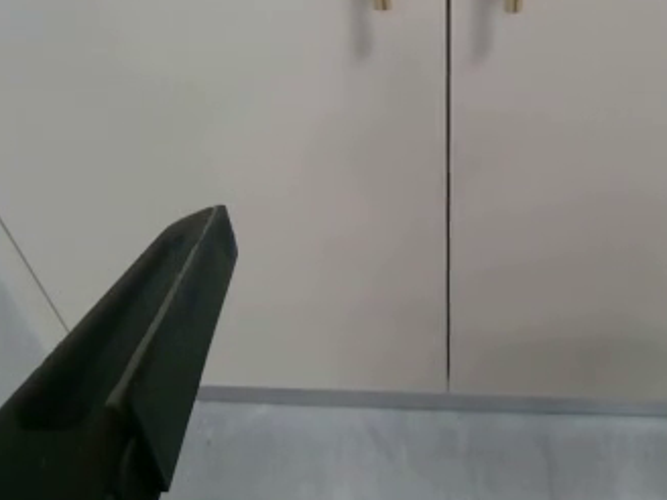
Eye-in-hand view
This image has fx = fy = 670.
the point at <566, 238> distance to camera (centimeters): 54
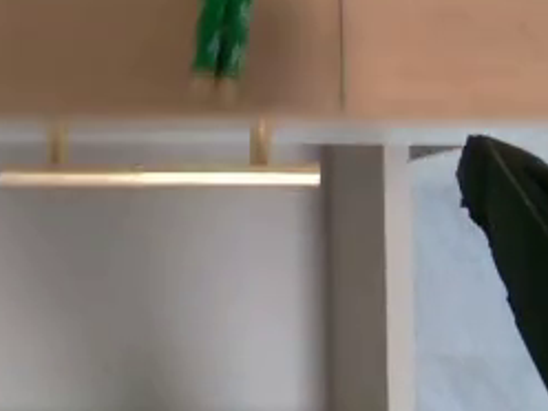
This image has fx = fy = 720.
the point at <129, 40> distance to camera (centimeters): 22
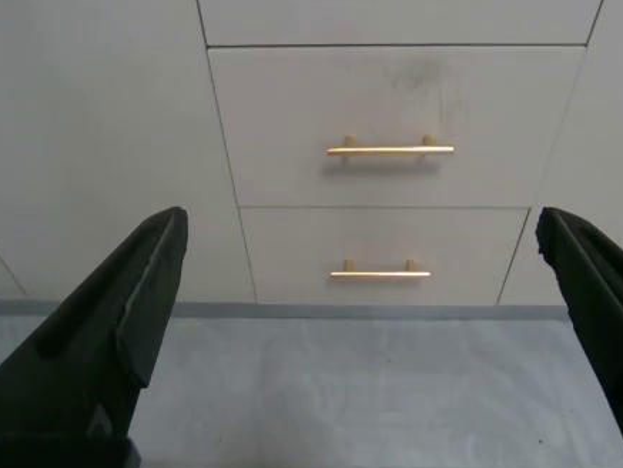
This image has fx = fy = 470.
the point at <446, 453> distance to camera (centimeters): 70
